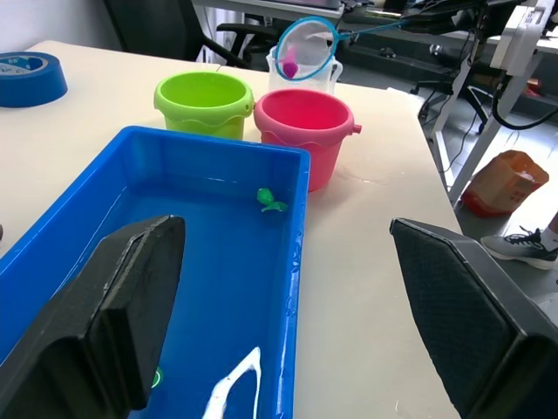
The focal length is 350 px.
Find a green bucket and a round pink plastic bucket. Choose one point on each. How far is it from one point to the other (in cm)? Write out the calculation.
Green bucket: at (214, 115), depth: about 39.3 cm
Round pink plastic bucket: at (312, 121), depth: about 46.9 cm
Offset in the image plane: about 12.1 cm
Depth offset = 46.9 - 39.3 = 7.6 cm
Distance = sqrt(offset in the image plane^2 + depth offset^2) = sqrt(12.1^2 + 7.6^2) = 14.3 cm
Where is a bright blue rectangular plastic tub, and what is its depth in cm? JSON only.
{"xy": [144, 157], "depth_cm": 37.9}
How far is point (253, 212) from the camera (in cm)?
37.4
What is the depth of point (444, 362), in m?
0.072
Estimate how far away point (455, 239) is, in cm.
7.3
